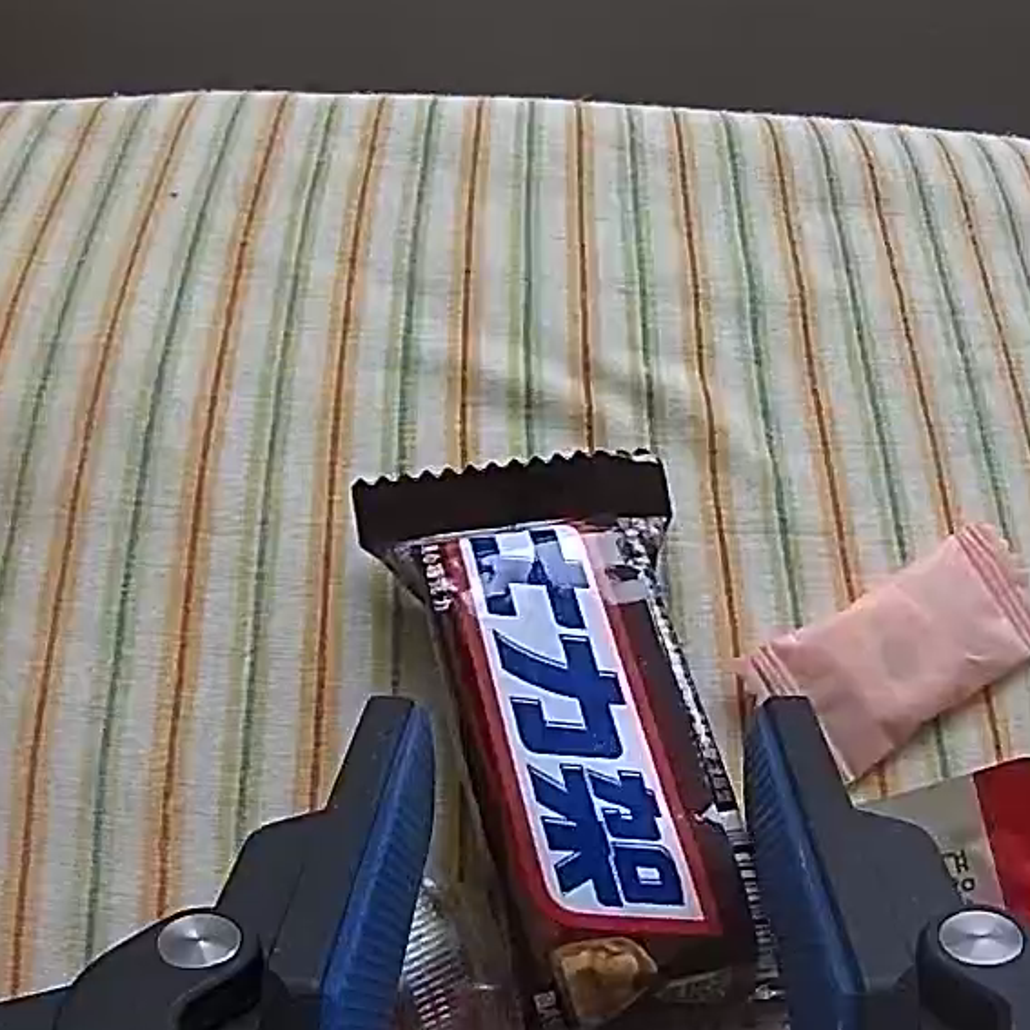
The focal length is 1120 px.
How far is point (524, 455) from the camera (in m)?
0.163
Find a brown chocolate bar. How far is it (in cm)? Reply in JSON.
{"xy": [534, 565], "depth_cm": 13.6}
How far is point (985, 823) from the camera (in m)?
0.130
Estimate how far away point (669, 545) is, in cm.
15.8
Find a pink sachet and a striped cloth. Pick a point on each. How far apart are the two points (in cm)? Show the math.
Pink sachet: at (958, 614), depth ~ 15.3 cm
Striped cloth: at (180, 311), depth ~ 16.9 cm
Difference in the image plane ~ 12.7 cm
Depth difference = 16.9 - 15.3 = 1.6 cm
Straight-line distance = sqrt(difference in the image plane**2 + depth difference**2) = sqrt(12.7**2 + 1.6**2) = 12.8 cm
